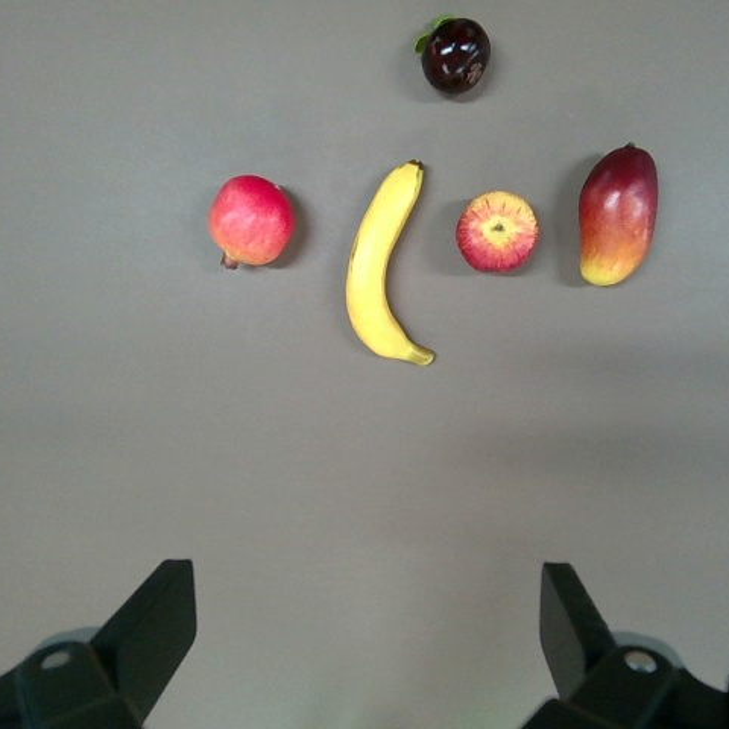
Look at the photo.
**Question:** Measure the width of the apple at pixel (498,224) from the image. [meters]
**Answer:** Approximately 0.071 m

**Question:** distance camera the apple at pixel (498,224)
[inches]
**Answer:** Approximately 20.0 in

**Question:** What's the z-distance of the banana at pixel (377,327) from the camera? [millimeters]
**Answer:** Approximately 561 mm

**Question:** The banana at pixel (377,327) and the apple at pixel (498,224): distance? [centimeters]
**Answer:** Approximately 14.7 cm

